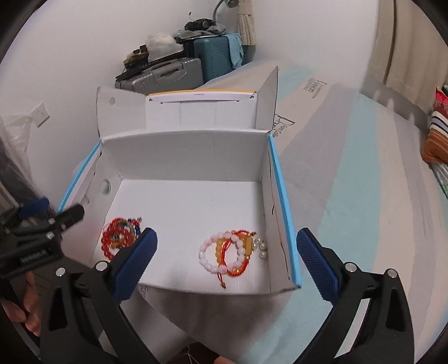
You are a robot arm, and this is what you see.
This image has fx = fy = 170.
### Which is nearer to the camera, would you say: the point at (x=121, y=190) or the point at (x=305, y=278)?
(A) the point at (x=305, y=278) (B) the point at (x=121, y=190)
(A)

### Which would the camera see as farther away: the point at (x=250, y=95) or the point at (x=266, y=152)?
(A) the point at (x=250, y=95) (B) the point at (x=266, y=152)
(A)

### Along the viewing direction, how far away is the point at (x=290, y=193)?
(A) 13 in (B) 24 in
(A)

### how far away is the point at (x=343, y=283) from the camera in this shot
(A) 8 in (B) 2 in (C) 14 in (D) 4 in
(B)

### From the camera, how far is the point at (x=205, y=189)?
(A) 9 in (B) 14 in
(B)

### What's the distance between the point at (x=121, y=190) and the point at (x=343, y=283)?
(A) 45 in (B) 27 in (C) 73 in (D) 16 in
(D)

